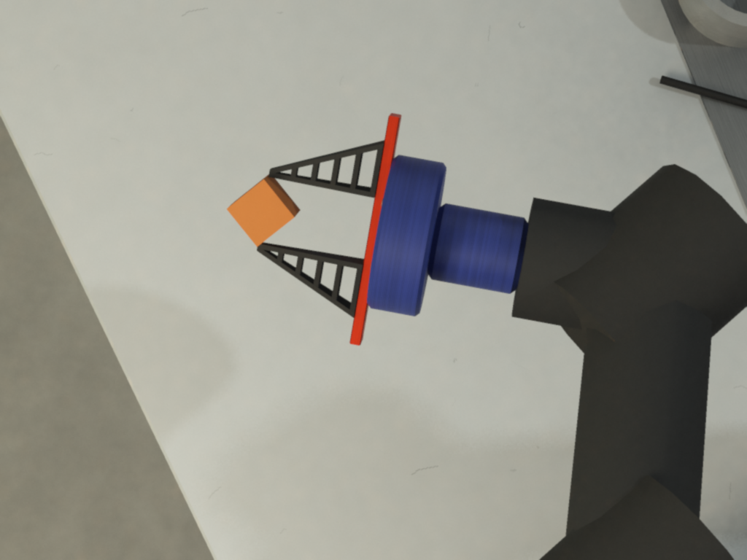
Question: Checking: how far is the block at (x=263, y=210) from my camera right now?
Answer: Approx. 100.7 cm.

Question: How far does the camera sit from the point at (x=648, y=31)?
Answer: Approx. 136.5 cm.

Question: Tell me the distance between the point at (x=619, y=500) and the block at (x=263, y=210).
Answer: Approx. 24.3 cm.

